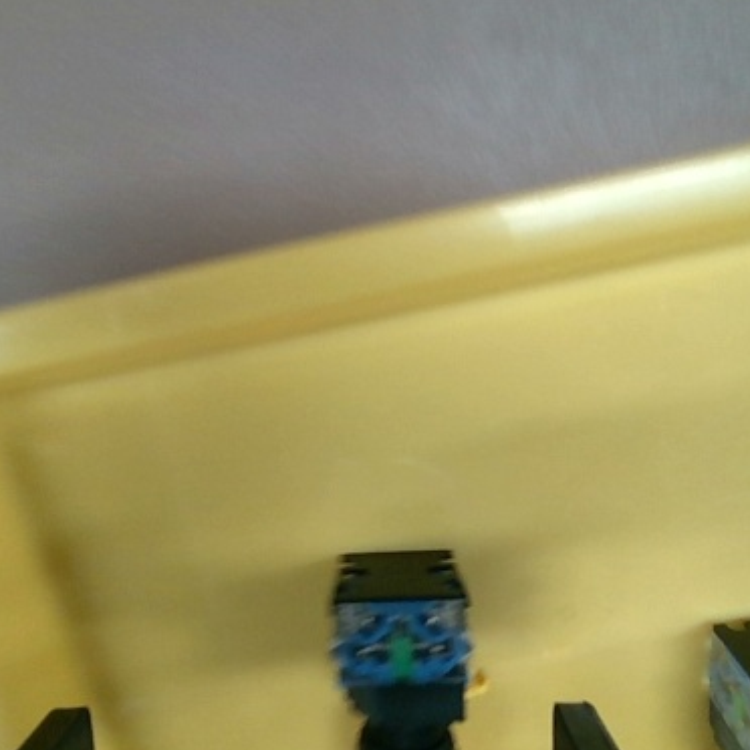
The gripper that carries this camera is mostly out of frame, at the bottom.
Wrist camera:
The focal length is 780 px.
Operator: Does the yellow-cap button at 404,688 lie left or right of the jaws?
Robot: right
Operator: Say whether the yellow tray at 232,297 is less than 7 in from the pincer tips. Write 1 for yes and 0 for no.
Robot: 1
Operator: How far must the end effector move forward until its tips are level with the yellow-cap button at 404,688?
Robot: That'd be 1.5 in.
